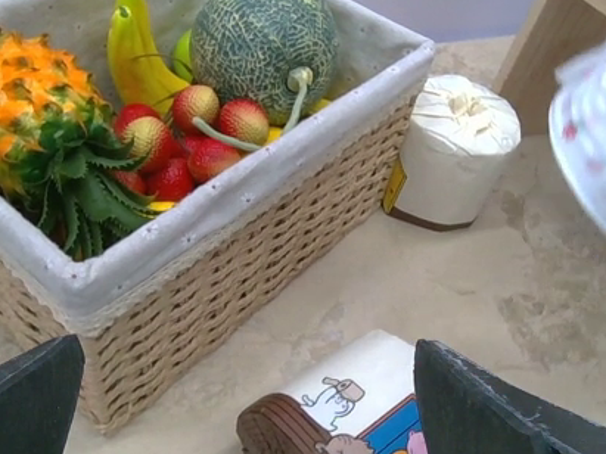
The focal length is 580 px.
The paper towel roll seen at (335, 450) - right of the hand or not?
Yes.
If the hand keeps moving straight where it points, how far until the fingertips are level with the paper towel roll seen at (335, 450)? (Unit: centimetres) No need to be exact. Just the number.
5
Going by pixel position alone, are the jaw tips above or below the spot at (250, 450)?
Above.
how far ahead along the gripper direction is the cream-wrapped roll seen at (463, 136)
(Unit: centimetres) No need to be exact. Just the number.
33
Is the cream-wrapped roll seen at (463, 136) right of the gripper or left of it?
right
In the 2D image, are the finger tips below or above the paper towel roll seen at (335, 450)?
Above.
